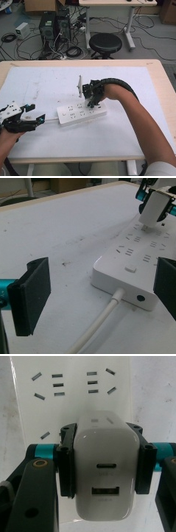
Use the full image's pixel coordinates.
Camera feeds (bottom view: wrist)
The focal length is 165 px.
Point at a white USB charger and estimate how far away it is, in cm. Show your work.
Position in the image: (104, 469)
Edges: (75, 465), (136, 465)
Apparent size = 136 - 75 = 61 px
Actual size ≈ 3.0 cm
Distance from the camera = focal length * actual size / apparent size = 165 * 3.0 / 61 = 8.1 cm
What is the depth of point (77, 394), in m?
0.121
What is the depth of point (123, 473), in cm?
8.1
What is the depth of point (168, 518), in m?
0.069
